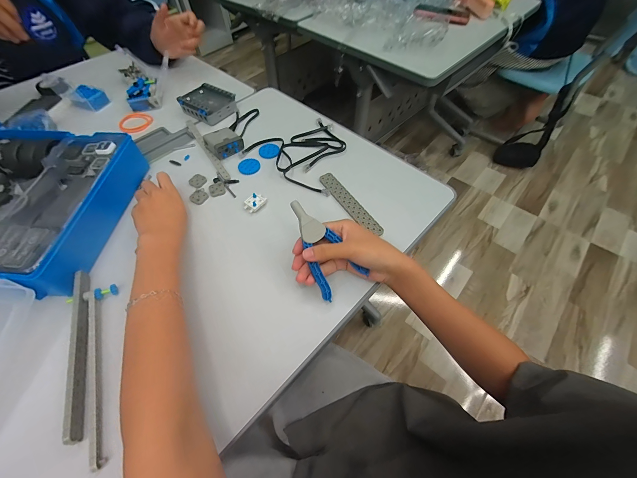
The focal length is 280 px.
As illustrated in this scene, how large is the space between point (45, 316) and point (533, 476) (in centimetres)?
56.1

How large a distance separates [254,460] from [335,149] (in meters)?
0.53

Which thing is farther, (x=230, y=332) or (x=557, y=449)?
(x=230, y=332)

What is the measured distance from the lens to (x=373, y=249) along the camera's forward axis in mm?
340

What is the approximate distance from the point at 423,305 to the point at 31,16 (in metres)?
1.04

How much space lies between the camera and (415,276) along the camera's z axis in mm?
351

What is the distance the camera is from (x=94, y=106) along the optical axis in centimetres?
61.9

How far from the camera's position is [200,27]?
2.047 feet

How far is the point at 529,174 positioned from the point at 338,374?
139.3cm

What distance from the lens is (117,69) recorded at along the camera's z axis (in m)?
0.68

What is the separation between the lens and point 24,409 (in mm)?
324

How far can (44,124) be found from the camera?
1.785 feet

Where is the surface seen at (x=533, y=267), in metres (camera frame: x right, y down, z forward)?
(0.804, 0.108, 1.045)

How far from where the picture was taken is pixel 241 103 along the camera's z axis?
0.61 metres

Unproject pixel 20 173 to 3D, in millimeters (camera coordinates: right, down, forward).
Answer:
(-490, -107, 459)

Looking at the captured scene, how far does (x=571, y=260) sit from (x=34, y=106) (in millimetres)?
1707

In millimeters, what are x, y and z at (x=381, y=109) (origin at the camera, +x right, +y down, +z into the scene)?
(249, -509, 1104)

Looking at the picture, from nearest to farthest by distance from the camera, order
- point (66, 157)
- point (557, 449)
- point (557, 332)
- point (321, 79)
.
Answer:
point (557, 449)
point (66, 157)
point (557, 332)
point (321, 79)

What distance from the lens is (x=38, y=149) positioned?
44.6 centimetres

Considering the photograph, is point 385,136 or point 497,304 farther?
point 385,136

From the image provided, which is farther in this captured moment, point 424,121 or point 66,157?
point 424,121

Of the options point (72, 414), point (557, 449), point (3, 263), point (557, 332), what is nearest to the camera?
point (557, 449)

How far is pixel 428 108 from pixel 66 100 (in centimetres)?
135.9
